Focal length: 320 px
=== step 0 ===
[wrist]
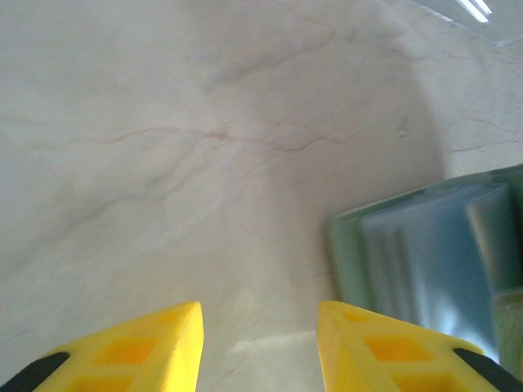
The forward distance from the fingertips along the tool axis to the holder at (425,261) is 35 mm.
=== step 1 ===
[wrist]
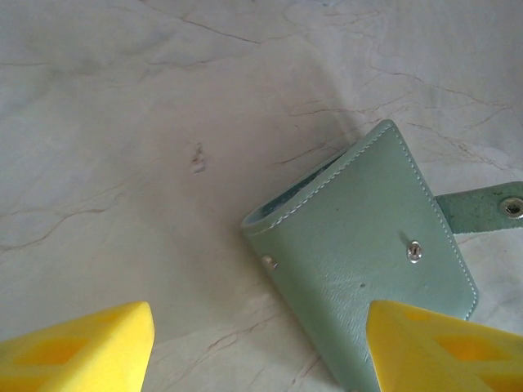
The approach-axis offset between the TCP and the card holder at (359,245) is 35 mm.
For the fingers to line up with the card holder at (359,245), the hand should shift 39 mm right.
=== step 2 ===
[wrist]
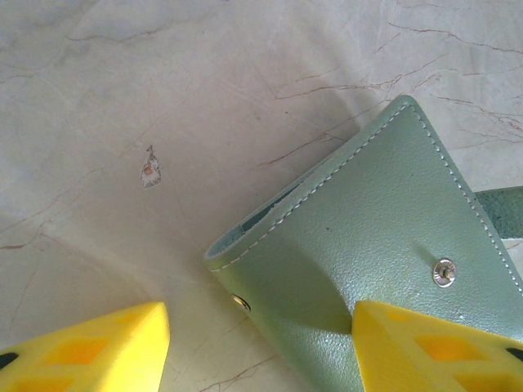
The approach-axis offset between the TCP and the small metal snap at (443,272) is 10 mm.
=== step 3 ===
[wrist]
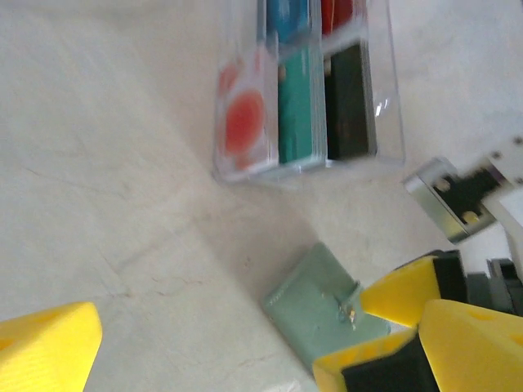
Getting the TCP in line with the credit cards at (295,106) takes 27 mm right and 31 mm up.
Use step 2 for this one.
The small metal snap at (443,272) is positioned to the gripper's right.
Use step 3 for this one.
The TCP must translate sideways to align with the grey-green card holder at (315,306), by 44 mm right.
